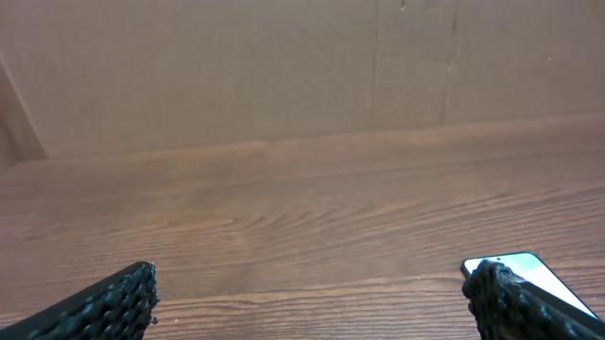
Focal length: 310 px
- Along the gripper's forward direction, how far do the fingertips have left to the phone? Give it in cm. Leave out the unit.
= 15.3
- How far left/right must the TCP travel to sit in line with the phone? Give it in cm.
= right 21.5
